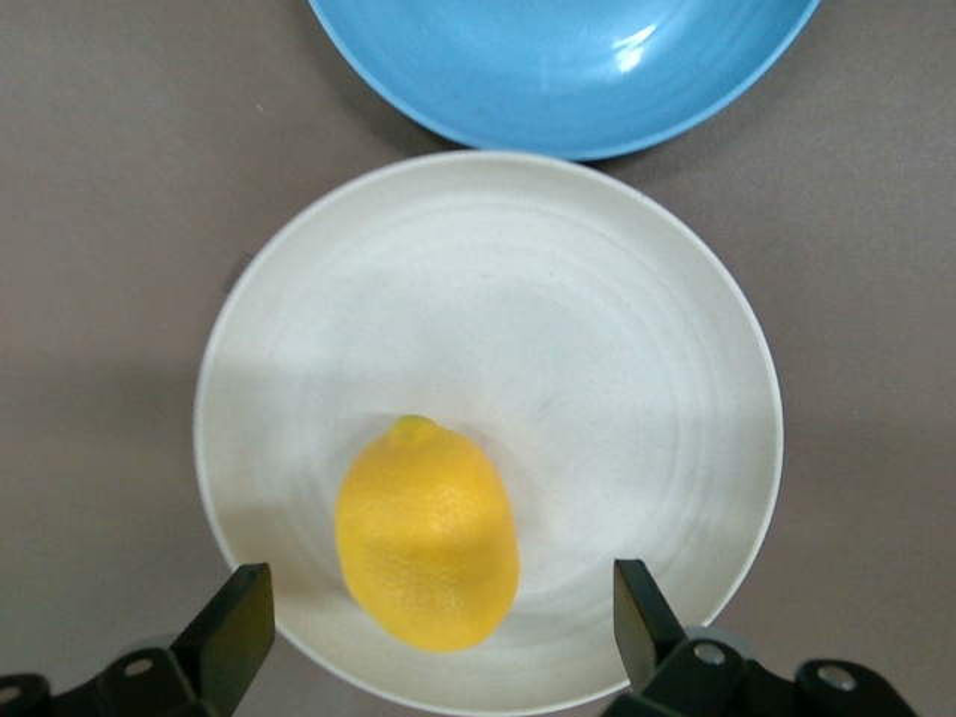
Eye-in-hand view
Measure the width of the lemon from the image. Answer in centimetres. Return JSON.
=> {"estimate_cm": 6.2}
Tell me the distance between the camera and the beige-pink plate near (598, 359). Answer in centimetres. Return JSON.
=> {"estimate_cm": 22.9}
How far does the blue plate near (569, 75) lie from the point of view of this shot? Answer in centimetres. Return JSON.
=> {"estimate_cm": 21.6}
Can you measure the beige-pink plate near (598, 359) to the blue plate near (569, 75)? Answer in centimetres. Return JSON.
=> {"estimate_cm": 10.8}
